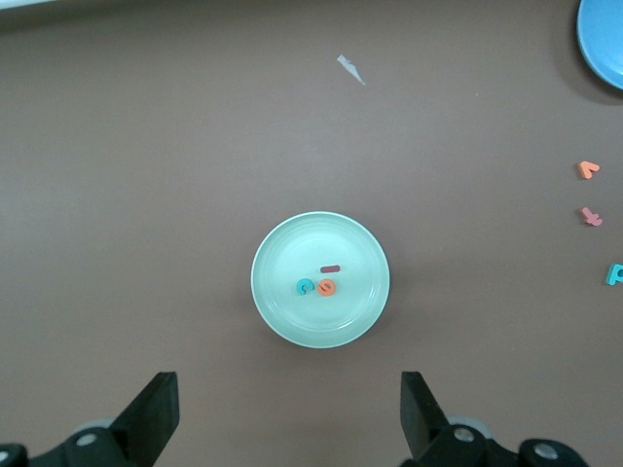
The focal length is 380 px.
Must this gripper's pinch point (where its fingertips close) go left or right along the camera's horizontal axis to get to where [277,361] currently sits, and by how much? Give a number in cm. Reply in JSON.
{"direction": "left", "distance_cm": 4.6}

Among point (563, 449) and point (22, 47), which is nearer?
point (563, 449)

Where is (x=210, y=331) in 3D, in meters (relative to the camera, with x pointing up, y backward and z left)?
(-0.143, -0.575, 0.159)

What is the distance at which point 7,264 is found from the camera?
1.903ft

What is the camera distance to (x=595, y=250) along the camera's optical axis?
0.541 m

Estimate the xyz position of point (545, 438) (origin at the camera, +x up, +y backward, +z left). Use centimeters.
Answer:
(-30.4, -56.7, -35.0)

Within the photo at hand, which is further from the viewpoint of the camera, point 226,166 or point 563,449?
point 226,166

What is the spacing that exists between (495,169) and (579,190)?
12.3 centimetres

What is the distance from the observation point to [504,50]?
1.712 ft

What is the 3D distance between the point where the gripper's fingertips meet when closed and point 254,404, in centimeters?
46.9

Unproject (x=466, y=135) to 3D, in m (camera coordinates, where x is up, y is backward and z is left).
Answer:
(0.145, -0.534, -0.217)

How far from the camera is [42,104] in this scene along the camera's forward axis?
21.90 inches

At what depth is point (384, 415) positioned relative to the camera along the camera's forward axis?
57.5cm

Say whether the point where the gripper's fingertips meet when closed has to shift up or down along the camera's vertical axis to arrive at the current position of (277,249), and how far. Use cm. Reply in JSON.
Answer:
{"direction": "up", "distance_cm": 4.5}

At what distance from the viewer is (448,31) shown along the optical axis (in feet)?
1.715

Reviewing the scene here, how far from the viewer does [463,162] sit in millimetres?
538

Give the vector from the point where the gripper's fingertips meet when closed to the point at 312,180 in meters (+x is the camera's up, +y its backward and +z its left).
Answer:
(0.146, -0.385, -0.008)

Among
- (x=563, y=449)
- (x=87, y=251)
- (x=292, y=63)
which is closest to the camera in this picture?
(x=563, y=449)

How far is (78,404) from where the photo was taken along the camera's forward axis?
595 millimetres

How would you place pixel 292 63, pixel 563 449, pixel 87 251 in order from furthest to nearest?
pixel 87 251, pixel 292 63, pixel 563 449

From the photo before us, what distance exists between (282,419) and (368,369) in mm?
156

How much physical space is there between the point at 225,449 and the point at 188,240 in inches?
13.14

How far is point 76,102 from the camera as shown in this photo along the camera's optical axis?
55.4cm

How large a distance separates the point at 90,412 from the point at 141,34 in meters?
0.585

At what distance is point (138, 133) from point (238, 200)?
179 millimetres

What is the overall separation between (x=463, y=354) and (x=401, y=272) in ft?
0.512

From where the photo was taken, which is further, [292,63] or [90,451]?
[292,63]
